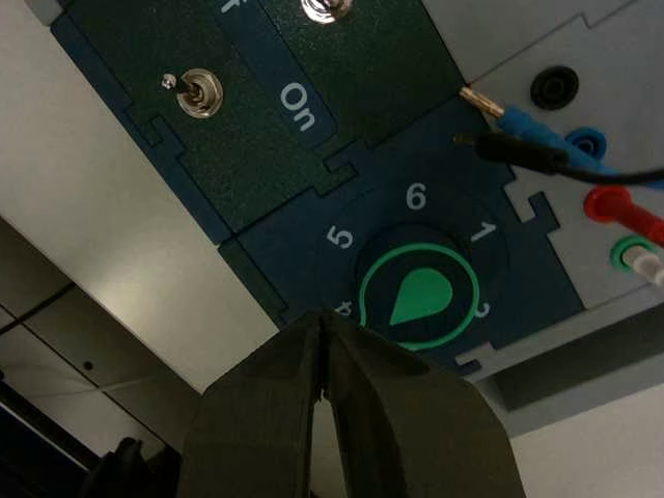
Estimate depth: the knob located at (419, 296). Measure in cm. 15.7 cm.
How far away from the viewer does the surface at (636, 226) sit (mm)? 141 mm.
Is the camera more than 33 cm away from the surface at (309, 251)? No.
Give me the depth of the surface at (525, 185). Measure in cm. 16.1 cm.
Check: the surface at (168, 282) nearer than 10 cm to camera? No.
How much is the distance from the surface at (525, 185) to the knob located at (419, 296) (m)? 0.055 m.
